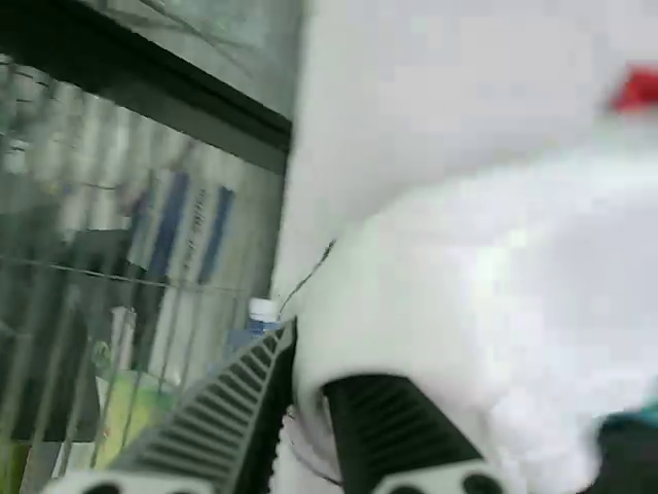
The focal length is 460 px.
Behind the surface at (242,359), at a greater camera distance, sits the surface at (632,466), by 105 millimetres.
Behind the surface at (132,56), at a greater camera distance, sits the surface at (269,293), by 82 millimetres.
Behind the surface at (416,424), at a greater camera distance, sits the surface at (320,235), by 366 millimetres.
